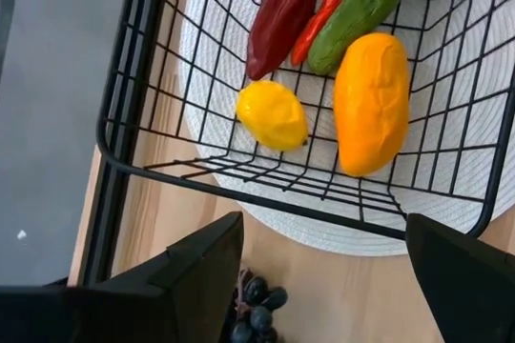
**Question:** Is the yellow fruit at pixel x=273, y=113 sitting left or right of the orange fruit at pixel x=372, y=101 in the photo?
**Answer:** Left.

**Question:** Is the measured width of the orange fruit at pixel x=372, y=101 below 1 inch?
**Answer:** No.

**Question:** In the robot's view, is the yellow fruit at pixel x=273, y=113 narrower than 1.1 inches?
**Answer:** No.

